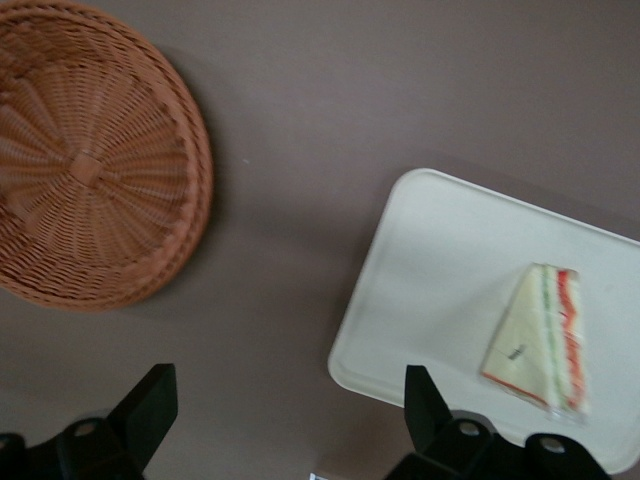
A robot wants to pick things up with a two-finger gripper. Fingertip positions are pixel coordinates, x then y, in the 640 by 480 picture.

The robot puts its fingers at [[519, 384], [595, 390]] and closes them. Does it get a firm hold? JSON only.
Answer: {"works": true}

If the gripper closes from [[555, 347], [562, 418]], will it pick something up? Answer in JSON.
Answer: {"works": false, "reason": "slips"}

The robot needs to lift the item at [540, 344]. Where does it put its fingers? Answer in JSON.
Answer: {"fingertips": [[525, 354], [590, 380]]}

